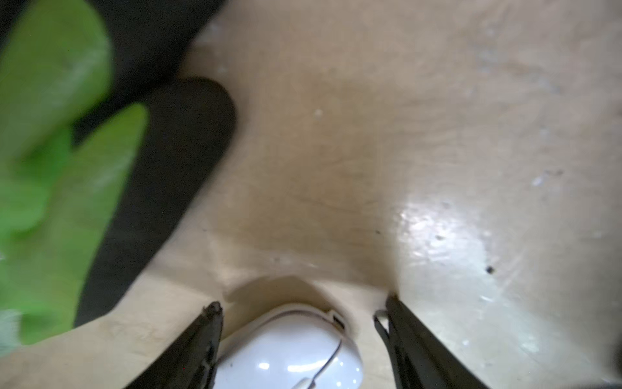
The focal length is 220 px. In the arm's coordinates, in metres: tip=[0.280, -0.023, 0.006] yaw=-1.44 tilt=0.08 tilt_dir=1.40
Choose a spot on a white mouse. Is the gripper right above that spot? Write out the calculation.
White mouse: pixel (294, 349)
Where the gripper would land: (309, 314)
Error right in the picture ≈ -0.005 m
Error up in the picture ≈ 0.002 m
Picture right, in the arm's axes = (cos(yaw), sin(yaw)) = (cos(-1.44), sin(-1.44)) = (0.130, -0.991)
Picture up, in the arm's axes = (-sin(yaw), cos(yaw)) = (0.991, 0.130)
Move = error right · picture right + error up · picture up = -0.005 · (0.130, -0.991) + 0.002 · (0.991, 0.130) = (0.001, 0.005) m
Goal = tip + move = (0.280, -0.023) + (0.001, 0.005) = (0.281, -0.018) m
Distance to move = √(0.001² + 0.005²) = 0.005 m
Lined up (within 0.02 m)? 0.005 < 0.02, so yes
